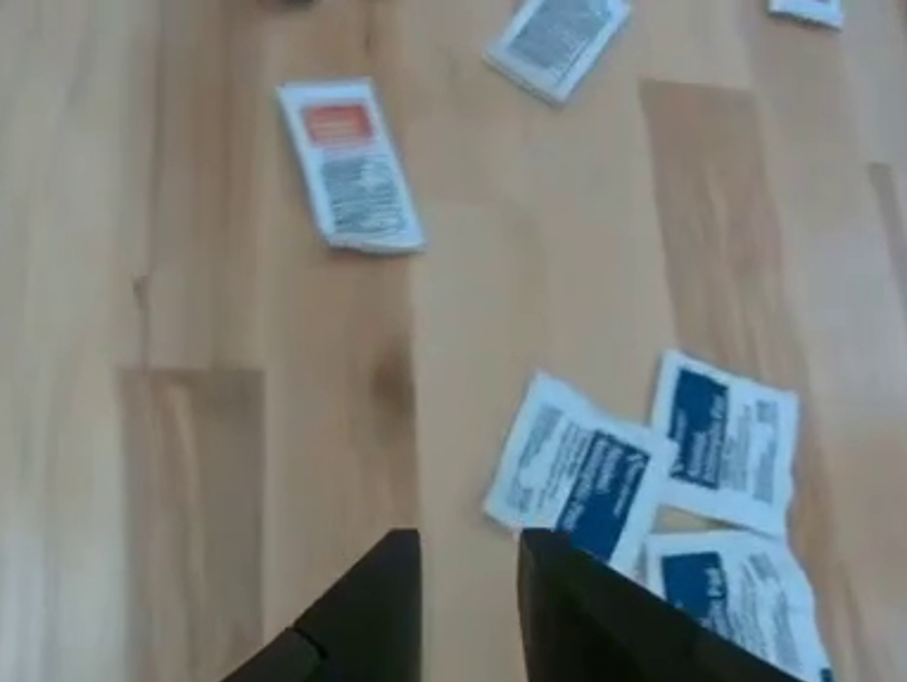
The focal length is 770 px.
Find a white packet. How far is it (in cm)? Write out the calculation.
Pixel: (338, 129)
Edge pixels: (308, 180), (394, 154)
Size in pixels = √((394 − 308)² + (180 − 154)²) = 90 px
Actual size ≈ 2.9 cm
Distance = focal length × actual size ÷ size in pixels = 770 × 2.9 ÷ 90 = 24.8 cm
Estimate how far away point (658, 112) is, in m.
0.271
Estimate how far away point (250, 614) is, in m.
0.200
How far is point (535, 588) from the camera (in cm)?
9.4
